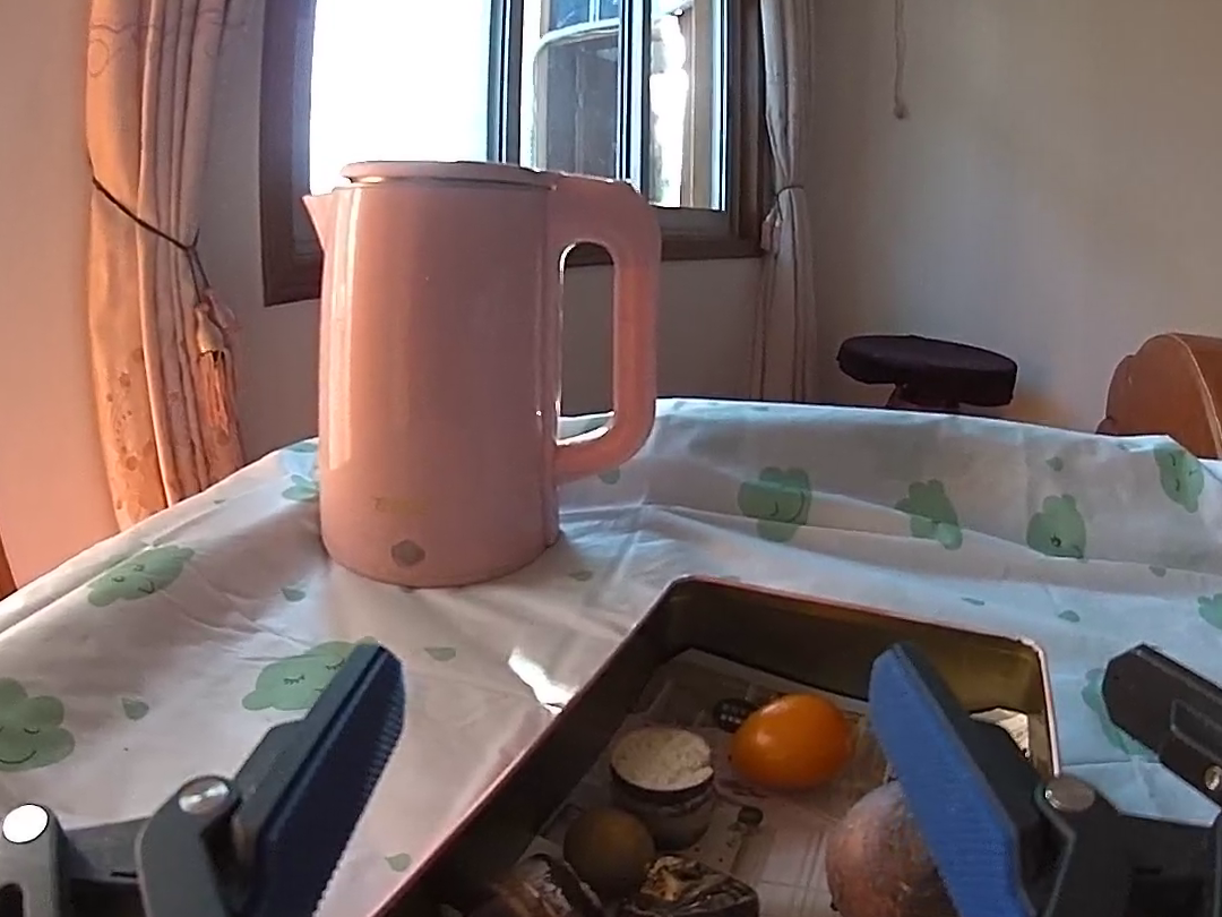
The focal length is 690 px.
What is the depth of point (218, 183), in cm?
79.2
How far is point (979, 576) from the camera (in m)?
0.354
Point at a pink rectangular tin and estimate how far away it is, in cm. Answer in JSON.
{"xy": [836, 626], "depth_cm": 25.7}
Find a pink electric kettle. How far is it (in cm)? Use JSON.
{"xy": [452, 375], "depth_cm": 33.1}
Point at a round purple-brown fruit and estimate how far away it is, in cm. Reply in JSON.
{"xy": [881, 862], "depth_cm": 14.5}
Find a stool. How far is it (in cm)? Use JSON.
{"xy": [927, 369], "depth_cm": 193.4}
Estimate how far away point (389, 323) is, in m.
0.315
